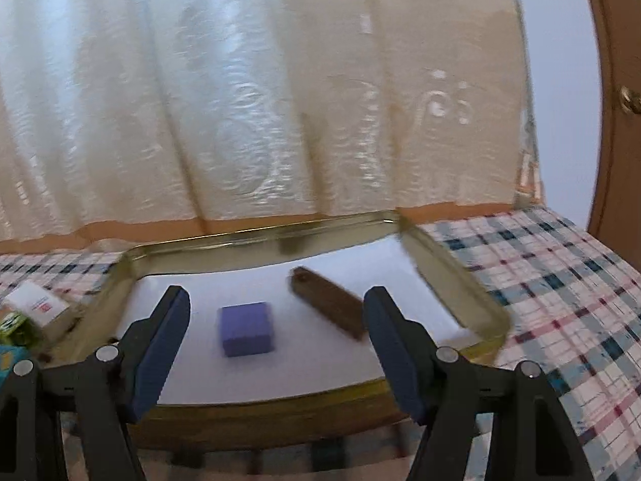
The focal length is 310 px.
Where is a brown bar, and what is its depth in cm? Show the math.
Position in the image: (327, 308)
Edge pixels: (320, 314), (340, 285)
Apparent size = sqrt((340 - 320)^2 + (314 - 285)^2) = 35 px
Physical size: about 2.9 cm
Distance from the camera = focal length * physical size / apparent size = 310 * 2.9 / 35 = 25.7 cm
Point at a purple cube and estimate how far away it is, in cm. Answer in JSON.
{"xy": [246, 328], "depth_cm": 21.5}
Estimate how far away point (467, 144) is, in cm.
32.8
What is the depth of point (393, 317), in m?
0.09
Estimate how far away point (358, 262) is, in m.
0.30
